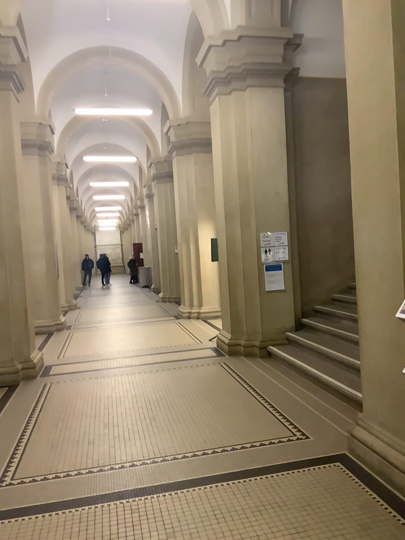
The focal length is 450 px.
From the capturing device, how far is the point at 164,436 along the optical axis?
12.6 ft

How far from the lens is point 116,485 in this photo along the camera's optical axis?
3086 mm

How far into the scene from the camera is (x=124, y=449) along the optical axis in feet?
12.0

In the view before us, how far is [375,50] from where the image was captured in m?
2.86

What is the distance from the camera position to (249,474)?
123 inches

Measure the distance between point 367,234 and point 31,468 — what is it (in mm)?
3024

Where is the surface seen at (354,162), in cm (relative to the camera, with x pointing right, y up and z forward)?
(107, 71, 312)

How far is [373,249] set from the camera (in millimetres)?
3098

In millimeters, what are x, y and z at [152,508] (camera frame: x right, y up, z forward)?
(-307, -1511, 2768)

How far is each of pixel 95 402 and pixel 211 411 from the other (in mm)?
1292

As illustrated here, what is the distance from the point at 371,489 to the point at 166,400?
240 cm

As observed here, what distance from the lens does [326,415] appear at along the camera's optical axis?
408 cm

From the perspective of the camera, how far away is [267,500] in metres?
2.80

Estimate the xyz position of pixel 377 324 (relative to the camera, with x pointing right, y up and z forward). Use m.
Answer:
(1.22, -0.42, 3.11)

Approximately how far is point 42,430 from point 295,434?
7.50 feet

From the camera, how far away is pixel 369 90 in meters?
2.94
